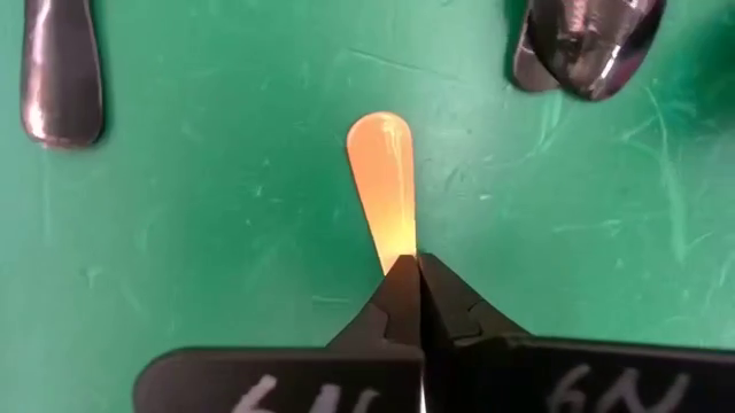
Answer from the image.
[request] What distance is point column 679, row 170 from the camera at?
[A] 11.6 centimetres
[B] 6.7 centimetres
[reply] A
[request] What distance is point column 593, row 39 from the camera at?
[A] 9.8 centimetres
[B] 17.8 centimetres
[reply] A
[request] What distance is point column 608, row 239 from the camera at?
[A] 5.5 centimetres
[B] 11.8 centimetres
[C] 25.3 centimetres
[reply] B
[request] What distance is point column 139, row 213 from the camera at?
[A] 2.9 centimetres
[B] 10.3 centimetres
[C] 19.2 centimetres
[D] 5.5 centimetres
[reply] B
